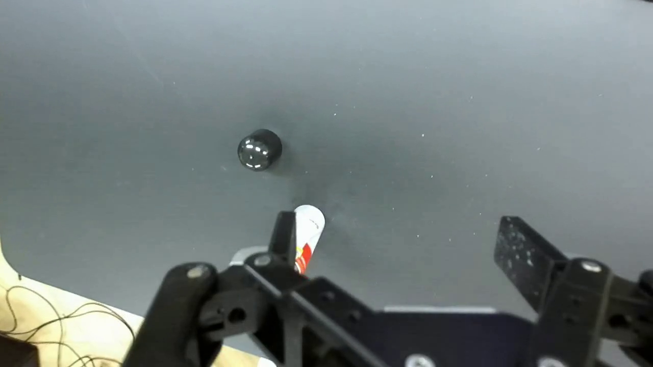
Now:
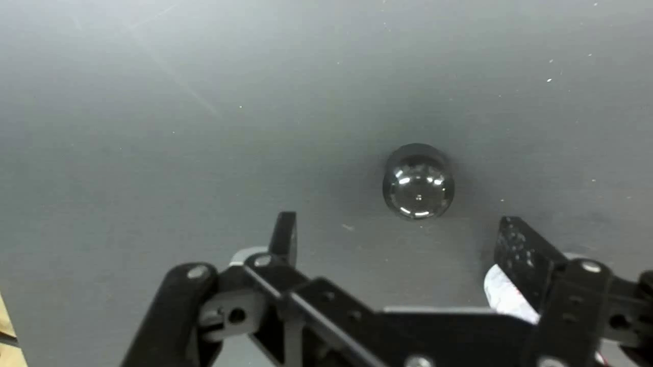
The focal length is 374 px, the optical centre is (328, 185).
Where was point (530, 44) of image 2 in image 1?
[327, 93]
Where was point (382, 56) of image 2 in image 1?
[255, 77]
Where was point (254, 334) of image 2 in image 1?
on the gripper
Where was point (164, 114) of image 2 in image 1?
[126, 73]
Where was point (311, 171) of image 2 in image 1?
[207, 130]
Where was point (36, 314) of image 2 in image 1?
[11, 180]
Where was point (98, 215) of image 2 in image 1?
[70, 124]
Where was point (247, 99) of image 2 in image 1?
[177, 79]
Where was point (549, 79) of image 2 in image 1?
[334, 113]
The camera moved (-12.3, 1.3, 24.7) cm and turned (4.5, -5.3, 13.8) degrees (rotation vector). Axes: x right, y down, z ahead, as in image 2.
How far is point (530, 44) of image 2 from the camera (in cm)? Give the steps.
Match in image 1: (327, 93)
Lens distortion: small
Corrected for the turn = (327, 93) rotated by (-4.5, 5.3, -13.8) degrees = (343, 122)
Disparity in x = 343 − 530 = -187 px
Pixels from centre = 343 − 328 = 15 px
Depth = (focal length × move right − pixels from centre × move ahead) ÷ disparity = (374 × (-12.3) − 15 × 24.7) ÷ (-187) = (-4600.2 − 370.5) ÷ (-187) = -4970.7 ÷ (-187) = 26.6 cm
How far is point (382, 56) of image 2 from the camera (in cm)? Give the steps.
Match in image 1: (255, 77)
Lens distortion: small
Corrected for the turn = (255, 77) rotated by (-4.5, 5.3, -13.8) degrees = (272, 125)
Disparity in x = 272 − 382 = -110 px
Pixels from centre = 272 − 328 = -56 px
Depth = (focal length × move right − pixels from centre × move ahead) ÷ disparity = (374 × (-12.3) − (-56) × 24.7) ÷ (-110) = (-4600.2 − (-1383.2)) ÷ (-110) = -3217 ÷ (-110) = 29.2 cm
